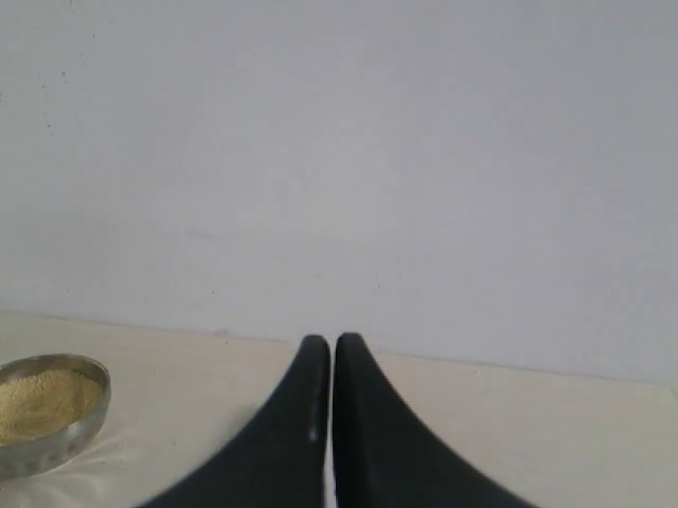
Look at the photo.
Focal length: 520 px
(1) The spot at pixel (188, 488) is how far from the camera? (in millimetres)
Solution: 62mm or so.
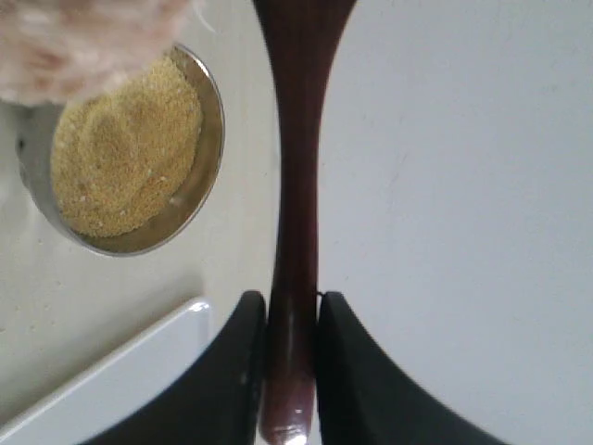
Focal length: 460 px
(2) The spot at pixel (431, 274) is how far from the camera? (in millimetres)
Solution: 487mm or so.
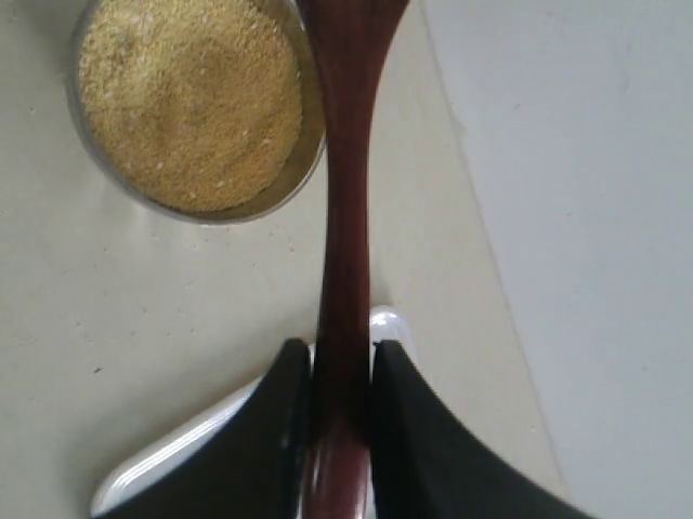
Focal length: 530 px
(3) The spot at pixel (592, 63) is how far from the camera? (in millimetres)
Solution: 367mm or so.
